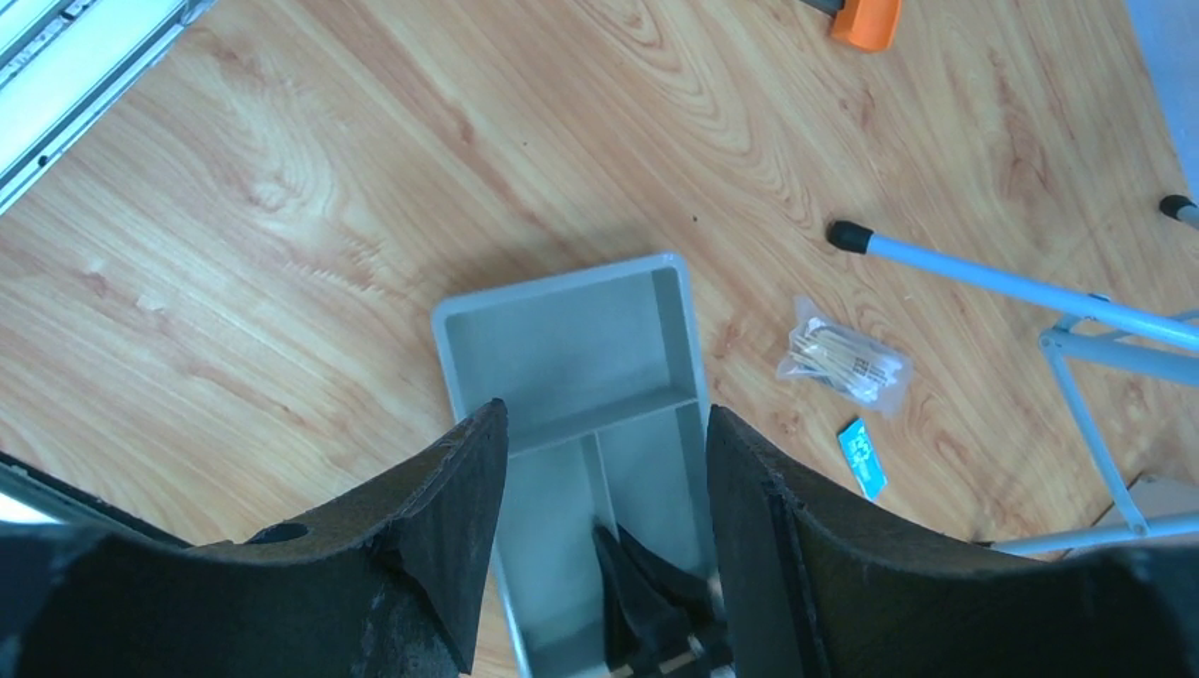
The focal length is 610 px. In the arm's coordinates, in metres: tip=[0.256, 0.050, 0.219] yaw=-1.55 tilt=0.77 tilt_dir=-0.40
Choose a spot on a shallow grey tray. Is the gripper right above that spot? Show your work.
Shallow grey tray: at (566, 339)
Going straight down, the gripper lands at: (476, 310)
Gap right in the image ≈ 0.056 m
Gap up in the image ≈ -0.023 m
Image right, in the arm's axes = (cos(yaw), sin(yaw)) = (cos(-1.55), sin(-1.55)) = (0.021, -1.000)
Image up, in the arm's axes = (-sin(yaw), cos(yaw)) = (1.000, 0.021)
Move = gap right * image right + gap up * image up = 0.056 * (0.021, -1.000) + (-0.023) * (1.000, 0.021) = (-0.022, -0.056) m
New position = tip + move = (0.256, 0.050) + (-0.022, -0.056) = (0.234, -0.006) m
Distance to move = sqrt((-0.022)^2 + (-0.056)^2) = 0.060 m
Lined up (within 0.02 m)? 0.060 >= 0.02, so no
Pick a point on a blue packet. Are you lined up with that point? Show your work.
Blue packet: at (861, 459)
Going straight down, the gripper lands at: (476, 310)
Gap right in the image ≈ 0.302 m
Gap up in the image ≈ -0.137 m
Image right, in the arm's axes = (cos(yaw), sin(yaw)) = (cos(-1.55), sin(-1.55)) = (0.021, -1.000)
Image up, in the arm's axes = (-sin(yaw), cos(yaw)) = (1.000, 0.021)
Move = gap right * image right + gap up * image up = 0.302 * (0.021, -1.000) + (-0.137) * (1.000, 0.021) = (-0.131, -0.305) m
New position = tip + move = (0.256, 0.050) + (-0.131, -0.305) = (0.125, -0.255) m
Distance to move = sqrt((-0.131)^2 + (-0.305)^2) = 0.332 m
Lined up (within 0.02 m)? 0.332 >= 0.02, so no
